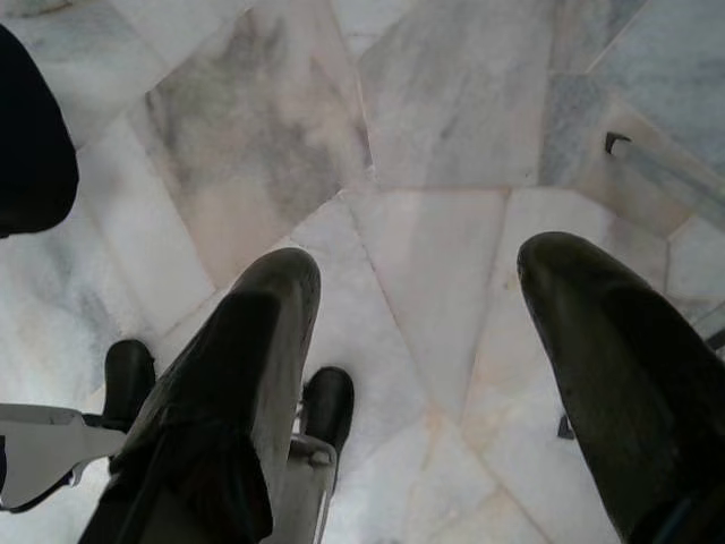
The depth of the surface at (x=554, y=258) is 4 in.
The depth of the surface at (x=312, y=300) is 4 in.
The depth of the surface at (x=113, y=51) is 27 in.
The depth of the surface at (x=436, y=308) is 25 in.
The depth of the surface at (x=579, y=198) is 25 in.
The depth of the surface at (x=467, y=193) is 26 in.
